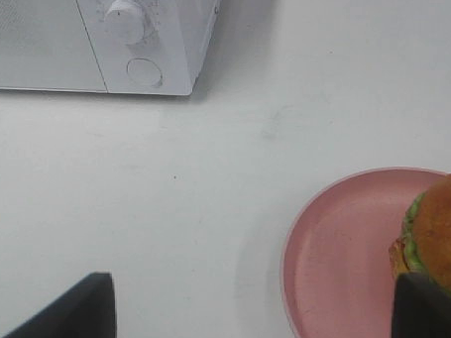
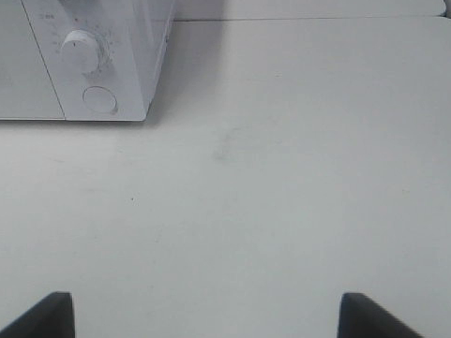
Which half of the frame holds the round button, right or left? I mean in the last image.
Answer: left
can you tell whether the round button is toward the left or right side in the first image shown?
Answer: left
